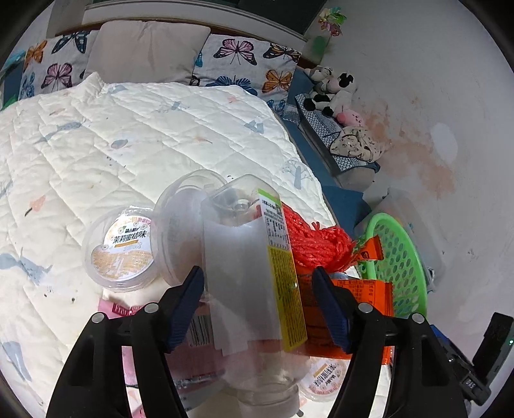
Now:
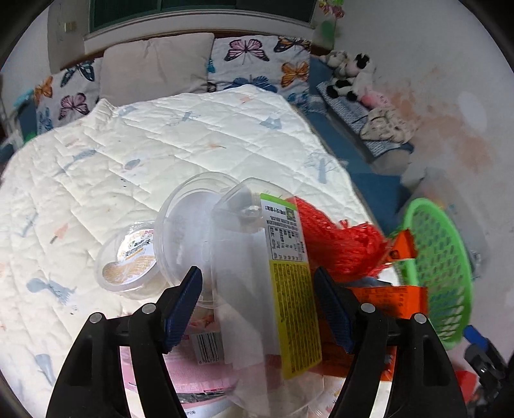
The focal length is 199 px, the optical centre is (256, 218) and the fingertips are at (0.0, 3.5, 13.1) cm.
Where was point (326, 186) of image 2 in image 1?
[301, 192]
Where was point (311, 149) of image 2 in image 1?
[288, 156]
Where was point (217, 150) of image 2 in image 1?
[204, 143]
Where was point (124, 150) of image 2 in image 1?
[112, 128]
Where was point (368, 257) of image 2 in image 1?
[338, 255]
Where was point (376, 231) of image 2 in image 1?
[344, 233]
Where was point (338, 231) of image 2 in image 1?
[311, 231]
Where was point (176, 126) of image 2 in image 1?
[165, 113]
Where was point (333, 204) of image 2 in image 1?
[306, 209]
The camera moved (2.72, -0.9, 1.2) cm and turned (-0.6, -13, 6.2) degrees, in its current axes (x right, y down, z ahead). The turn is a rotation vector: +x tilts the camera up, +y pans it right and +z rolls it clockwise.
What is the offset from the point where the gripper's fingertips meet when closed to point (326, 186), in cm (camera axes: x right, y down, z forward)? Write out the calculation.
Same point in image 1: (301, 192)
Lens distortion: too large to triangulate
Estimated depth ≈ 23.9 cm
Right of the camera ≈ 9.0 cm
Down from the camera ≈ -4.0 cm
Offset = (right, down, depth) − fingertips = (9.0, -4.0, 23.9) − (0.0, 3.5, 13.1) = (9.0, -7.5, 10.8) cm
If I closed now, would that point be between the fingertips? no
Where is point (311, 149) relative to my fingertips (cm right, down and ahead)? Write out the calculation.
Same point in image 1: (288, 156)
Lens distortion: too large to triangulate
Estimated depth ≈ 28.3 cm
Right of the camera ≈ 8.4 cm
Down from the camera ≈ -10.6 cm
Offset = (right, down, depth) − fingertips = (8.4, -10.6, 28.3) − (0.0, 3.5, 13.1) = (8.4, -14.1, 15.2) cm
If I closed now, would that point be between the fingertips? no
